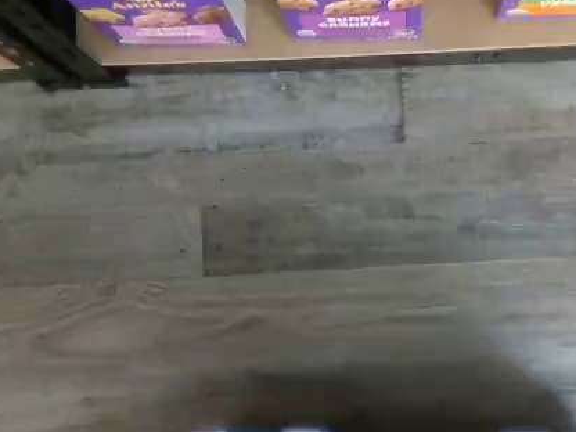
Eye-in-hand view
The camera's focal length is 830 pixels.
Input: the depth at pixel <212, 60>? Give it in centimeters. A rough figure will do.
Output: 93 centimeters
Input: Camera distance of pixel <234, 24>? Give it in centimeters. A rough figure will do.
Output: 85 centimeters
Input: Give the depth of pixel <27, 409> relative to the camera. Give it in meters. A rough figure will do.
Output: 0.98 meters
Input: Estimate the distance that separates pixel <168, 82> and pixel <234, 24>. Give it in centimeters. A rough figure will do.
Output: 18 centimeters
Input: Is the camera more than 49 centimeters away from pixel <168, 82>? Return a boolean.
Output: true
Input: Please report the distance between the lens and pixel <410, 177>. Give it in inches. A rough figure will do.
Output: 37 inches
